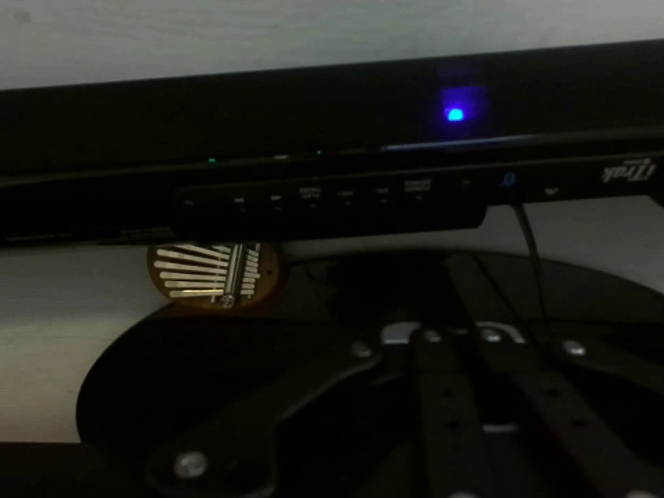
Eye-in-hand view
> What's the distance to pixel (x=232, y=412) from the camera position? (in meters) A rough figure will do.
Roughly 0.10 meters.
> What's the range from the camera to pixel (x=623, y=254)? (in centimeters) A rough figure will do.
I'd estimate 27 centimeters.
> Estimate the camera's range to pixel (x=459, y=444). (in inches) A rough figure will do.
3 inches, roughly.
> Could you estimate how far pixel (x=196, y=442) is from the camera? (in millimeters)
I'd estimate 92 millimeters.
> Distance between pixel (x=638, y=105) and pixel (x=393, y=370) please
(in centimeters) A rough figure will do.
approx 14 centimeters
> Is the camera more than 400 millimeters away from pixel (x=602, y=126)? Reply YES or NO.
NO
